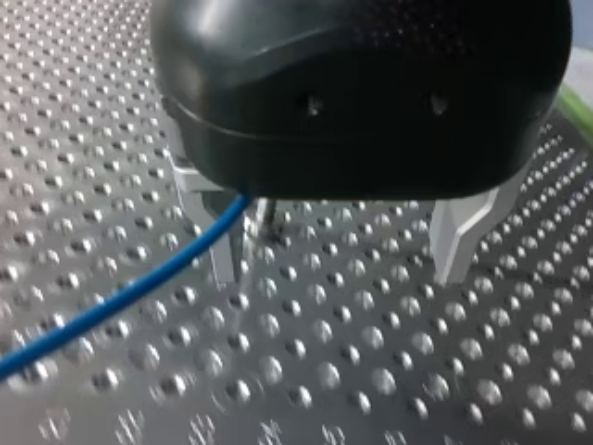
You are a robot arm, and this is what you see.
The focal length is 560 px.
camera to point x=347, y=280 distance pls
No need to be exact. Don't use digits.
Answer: Nine inches
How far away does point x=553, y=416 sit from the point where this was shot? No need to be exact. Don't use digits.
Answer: Eight inches
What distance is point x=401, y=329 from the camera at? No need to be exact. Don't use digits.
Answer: Nine inches
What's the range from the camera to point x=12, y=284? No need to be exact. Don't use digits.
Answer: Eight inches
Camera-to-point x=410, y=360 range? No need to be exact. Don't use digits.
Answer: Eight inches
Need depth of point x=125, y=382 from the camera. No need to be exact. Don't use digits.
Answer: Seven inches
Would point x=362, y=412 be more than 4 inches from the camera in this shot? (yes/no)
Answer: Yes
